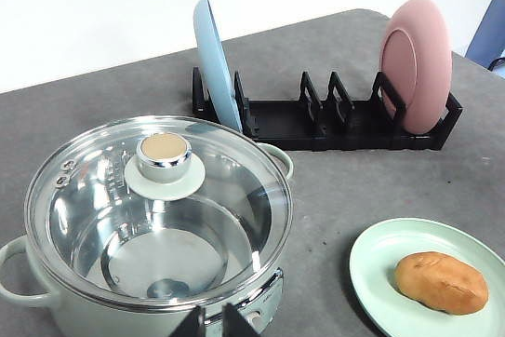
the pink plate near 416,66 z-depth (cm): 60.0
the potato near 441,281 physical width (cm): 6.3
the potato near 441,281 / the pink plate near 416,66 distance (cm): 31.6
